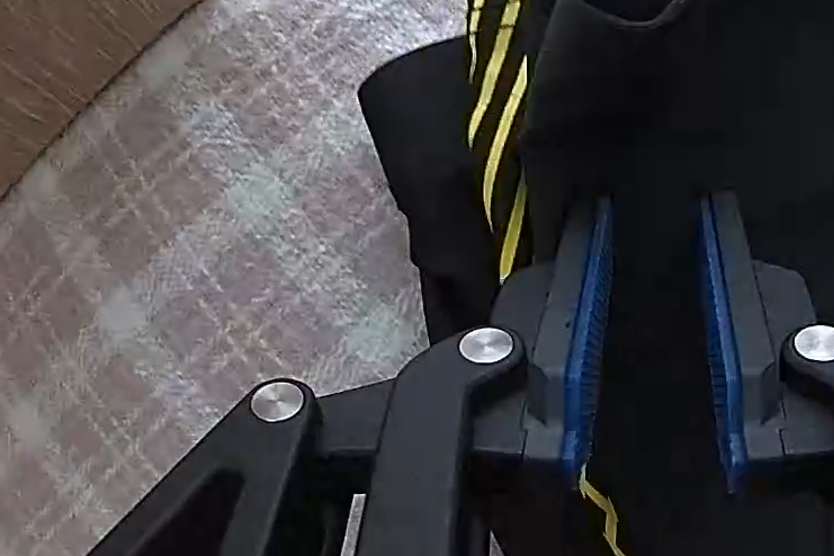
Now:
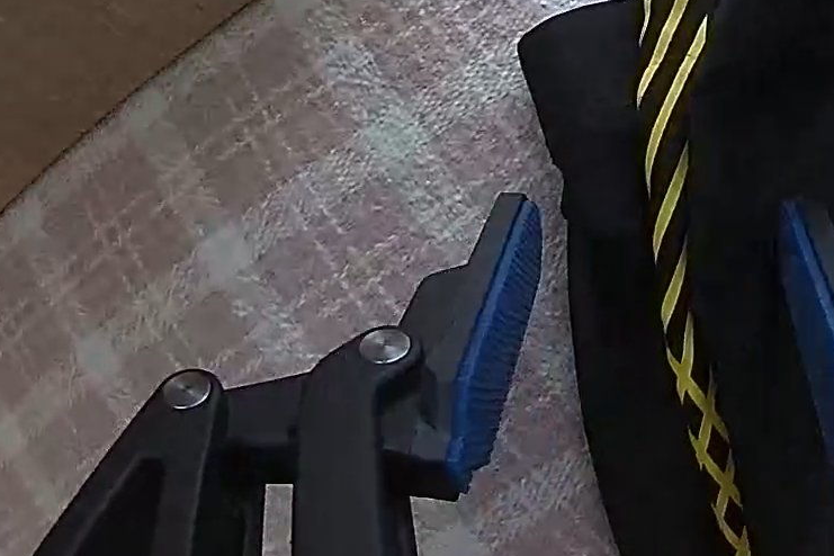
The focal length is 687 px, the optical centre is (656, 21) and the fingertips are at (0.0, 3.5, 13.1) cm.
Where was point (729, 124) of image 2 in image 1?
[563, 155]
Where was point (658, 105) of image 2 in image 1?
[489, 144]
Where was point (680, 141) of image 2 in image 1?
[514, 176]
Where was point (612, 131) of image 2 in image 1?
[442, 176]
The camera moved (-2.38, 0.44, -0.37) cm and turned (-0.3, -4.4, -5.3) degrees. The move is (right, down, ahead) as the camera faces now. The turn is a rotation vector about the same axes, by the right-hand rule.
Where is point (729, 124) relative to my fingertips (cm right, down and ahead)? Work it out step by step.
In image 1: (563, 155)
Lens distortion: small
With the camera's turn undone = (563, 155) rotated by (0.3, 4.4, 5.3) degrees = (605, 144)
Shift in x = 605 - 729 = -124 px
Pixels from centre = 605 - 656 = -51 px
Depth = (focal length * move right - pixels from centre * move ahead) / shift = (687 * (-2.38) - (-51) * (-0.37)) / (-124) = (-1635.06 - 18.87) / (-124) = -1653.93 / (-124) = 13.3 cm
Right of the camera = (x - centre x) * depth / focal length = (729 - 656) * 13.3 / 687 = 1.4 cm
Down from the camera = (y - centre y) * depth / focal length = (124 - 21) * 13.3 / 687 = 2.0 cm
Offset = (right, down, depth) - fingertips = (1.4, 2.0, 13.3) - (0.0, 3.5, 13.1) = (1.4, -1.5, 0.2) cm
Between the fingers? maybe
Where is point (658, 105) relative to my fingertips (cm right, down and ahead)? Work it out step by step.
In image 1: (489, 144)
Lens distortion: small
With the camera's turn undone = (489, 144) rotated by (0.3, 4.4, 5.3) degrees = (534, 125)
Shift in x = 534 - 658 = -124 px
Pixels from centre = 534 - 656 = -122 px
Depth = (focal length * move right - pixels from centre * move ahead) / shift = (687 * (-2.38) - (-122) * (-0.37)) / (-124) = (-1635.06 - 45.14) / (-124) = -1680.2 / (-124) = 13.6 cm
Right of the camera = (x - centre x) * depth / focal length = (658 - 656) * 13.6 / 687 = 0.0 cm
Down from the camera = (y - centre y) * depth / focal length = (105 - 21) * 13.6 / 687 = 1.7 cm
Offset = (right, down, depth) - fingertips = (0.0, 1.7, 13.6) - (0.0, 3.5, 13.1) = (0.0, -1.8, 0.5) cm
Between the fingers? maybe
